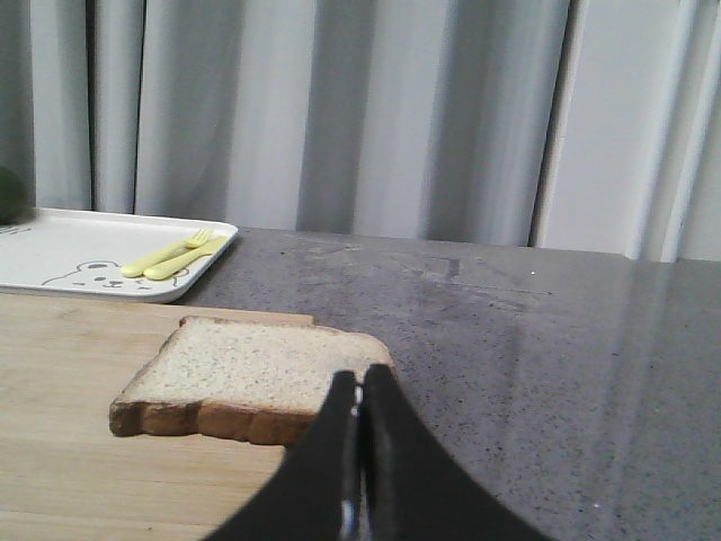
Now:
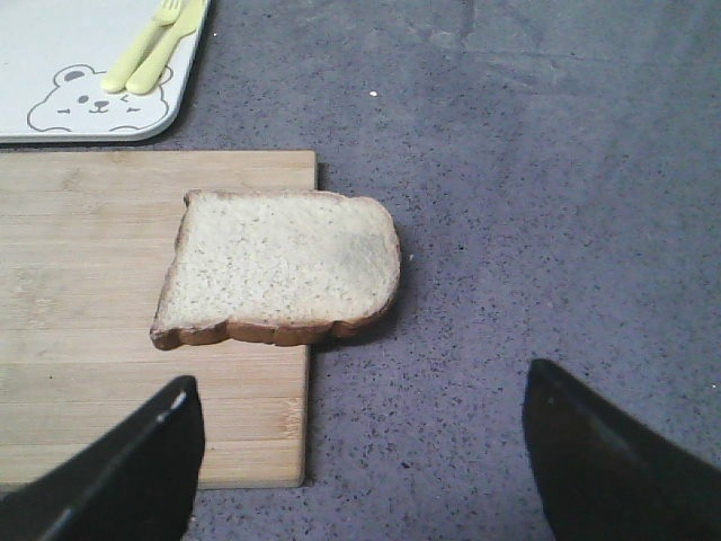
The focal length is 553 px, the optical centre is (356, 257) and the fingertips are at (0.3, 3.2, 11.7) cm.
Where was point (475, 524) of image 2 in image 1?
out of view
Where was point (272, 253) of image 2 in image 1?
[261, 360]
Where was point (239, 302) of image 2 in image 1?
[218, 390]
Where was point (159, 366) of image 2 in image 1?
[107, 449]
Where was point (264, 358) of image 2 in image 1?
[233, 453]
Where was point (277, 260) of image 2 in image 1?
[266, 365]
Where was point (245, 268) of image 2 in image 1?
[230, 367]
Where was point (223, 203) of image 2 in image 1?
[218, 326]
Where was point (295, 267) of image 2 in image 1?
[284, 371]
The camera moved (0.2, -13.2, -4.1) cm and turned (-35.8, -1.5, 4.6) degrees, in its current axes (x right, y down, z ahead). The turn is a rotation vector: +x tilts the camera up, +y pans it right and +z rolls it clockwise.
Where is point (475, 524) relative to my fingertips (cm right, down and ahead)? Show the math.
In image 1: out of view, so can't triangulate
Depth ≈ 27.3 cm
Right of the camera ≈ 5.8 cm
Down from the camera ≈ 13.0 cm
From the fingertips = (right, down, depth) - fingertips = (5.8, 13.0, 27.3) - (0.3, 3.2, 11.7) = (5.5, 9.8, 15.6) cm
If I closed now, would that point be between the fingertips? no
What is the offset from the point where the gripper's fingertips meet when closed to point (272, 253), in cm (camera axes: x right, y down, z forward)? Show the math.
In image 1: (261, 360)
Lens distortion: small
With the camera's turn undone = (261, 360) rotated by (35.8, 1.5, -4.6) degrees = (263, 5)
Shift in y = 5 - 253 = -248 px
Pixels from centre = 5 - 257 = -252 px
Depth = (focal length · move down - pixels from centre · move ahead) / shift = (553 · (-13.2) - (-252) · (-4.1)) / (-248) = (-7299.6 - 1033.2) / (-248) = -8332.8 / (-248) = 33.6 cm
Right of the camera = (x - centre x) · depth / focal length = (272 - 356) · 33.6 / 553 = -5.1 cm
Down from the camera = (y - centre y) · depth / focal length = (253 - 257) · 33.6 / 553 = -0.2 cm
From the fingertips = (right, down, depth) - fingertips = (-5.1, -0.2, 33.6) - (0.3, 3.2, 11.7) = (-5.4, -3.4, 21.9) cm
If I closed now, would that point be between the fingertips? no
